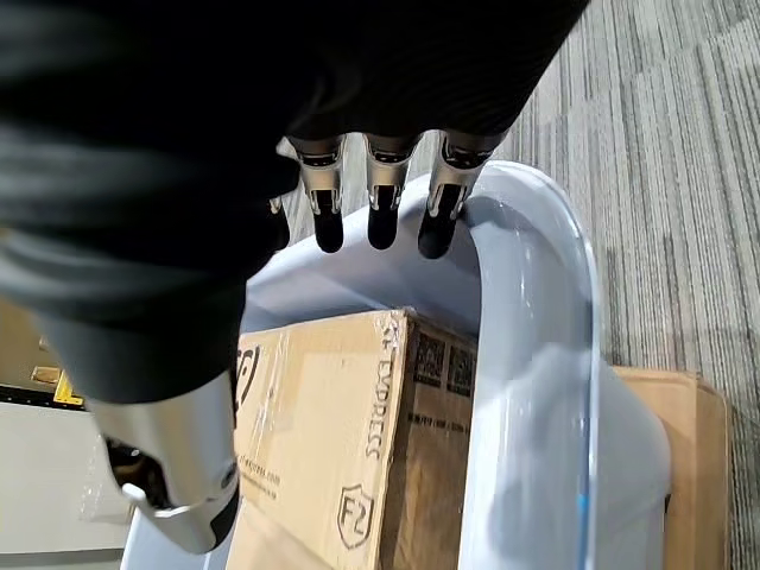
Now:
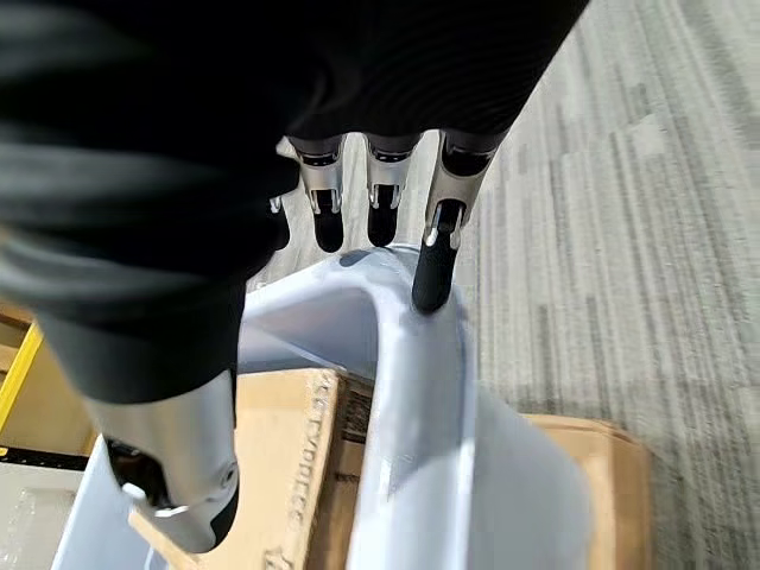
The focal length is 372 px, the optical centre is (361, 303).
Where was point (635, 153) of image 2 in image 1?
[725, 68]
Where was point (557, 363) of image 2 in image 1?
[625, 311]
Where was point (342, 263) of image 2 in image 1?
moved
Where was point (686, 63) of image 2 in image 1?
out of view
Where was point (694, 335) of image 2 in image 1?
out of view
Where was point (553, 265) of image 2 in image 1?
[624, 203]
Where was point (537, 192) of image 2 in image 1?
[606, 122]
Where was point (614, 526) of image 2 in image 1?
[695, 476]
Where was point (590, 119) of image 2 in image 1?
[671, 32]
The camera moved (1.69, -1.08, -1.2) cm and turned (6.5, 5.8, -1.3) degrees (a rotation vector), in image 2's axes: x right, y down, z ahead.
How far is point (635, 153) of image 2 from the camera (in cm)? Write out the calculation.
Match in image 1: (725, 68)
Lens distortion: too large to triangulate
Depth ≈ 56.6 cm
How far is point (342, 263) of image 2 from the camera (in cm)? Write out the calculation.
Match in image 1: it moved, so can't triangulate
Depth ≈ 16.3 cm
